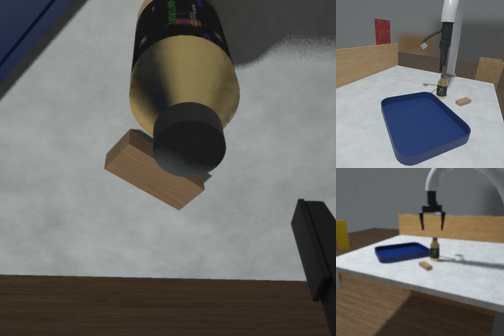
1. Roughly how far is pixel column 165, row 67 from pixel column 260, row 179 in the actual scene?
20.3 cm
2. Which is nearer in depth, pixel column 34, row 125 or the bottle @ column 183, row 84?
the bottle @ column 183, row 84
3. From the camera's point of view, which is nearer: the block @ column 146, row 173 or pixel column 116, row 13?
pixel column 116, row 13
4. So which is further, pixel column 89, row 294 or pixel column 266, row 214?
pixel column 89, row 294
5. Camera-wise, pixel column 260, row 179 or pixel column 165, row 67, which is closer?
pixel column 165, row 67
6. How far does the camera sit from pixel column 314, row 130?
31.2 cm
